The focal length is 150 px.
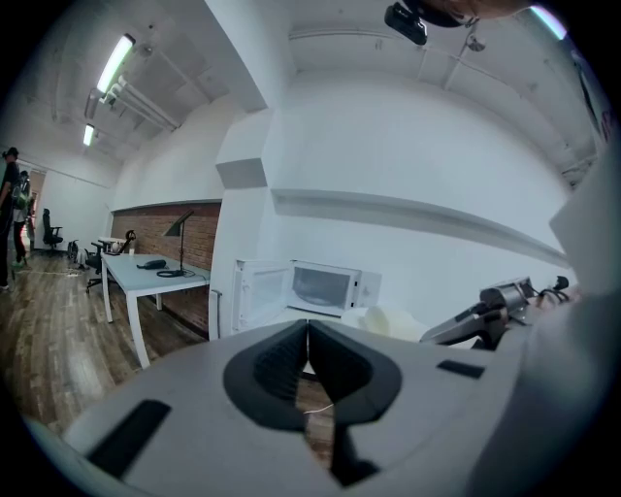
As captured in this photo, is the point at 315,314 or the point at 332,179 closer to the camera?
the point at 315,314

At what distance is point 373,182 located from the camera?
0.844 meters

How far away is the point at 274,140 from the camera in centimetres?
88.8

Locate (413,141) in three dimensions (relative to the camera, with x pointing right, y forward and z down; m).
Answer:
(0.755, 0.797, -0.792)

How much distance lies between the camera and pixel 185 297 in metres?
1.286

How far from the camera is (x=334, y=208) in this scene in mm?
1040

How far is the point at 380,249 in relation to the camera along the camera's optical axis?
3.170ft

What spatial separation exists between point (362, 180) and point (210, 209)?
1.408 metres

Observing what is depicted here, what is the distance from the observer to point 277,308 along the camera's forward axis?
2.006ft

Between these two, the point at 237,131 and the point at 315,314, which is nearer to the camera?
the point at 315,314

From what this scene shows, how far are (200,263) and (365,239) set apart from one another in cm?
153.6

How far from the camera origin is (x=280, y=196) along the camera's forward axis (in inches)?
42.89

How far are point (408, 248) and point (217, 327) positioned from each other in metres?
1.520

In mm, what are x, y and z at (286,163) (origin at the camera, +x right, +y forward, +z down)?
(-174, 960, -616)

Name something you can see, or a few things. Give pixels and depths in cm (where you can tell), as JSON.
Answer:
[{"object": "microwave", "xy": [325, 286], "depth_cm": 70.4}, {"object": "plate", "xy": [388, 323]}]

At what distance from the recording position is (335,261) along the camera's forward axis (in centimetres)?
101.5

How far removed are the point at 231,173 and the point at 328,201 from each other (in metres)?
0.748

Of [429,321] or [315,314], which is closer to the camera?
[315,314]
